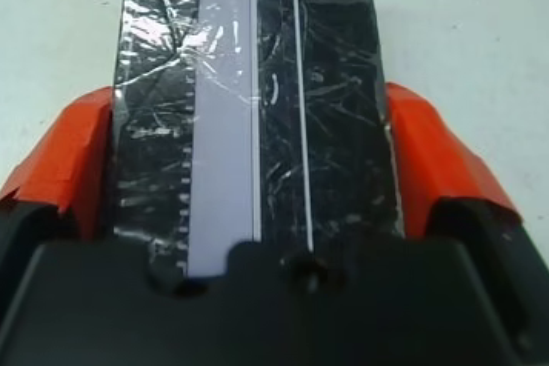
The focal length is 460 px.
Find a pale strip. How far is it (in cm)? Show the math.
Pixel: (229, 74)
Edge pixels: (196, 97), (259, 97)
Size in the image = 259 - 196 = 63 px
Actual size ≈ 1.5 cm
Depth = focal length × actual size / size in the image = 460 × 1.5 / 63 = 11.0 cm
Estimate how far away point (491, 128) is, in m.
0.145
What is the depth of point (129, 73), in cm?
11.2
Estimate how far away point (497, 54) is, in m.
0.165
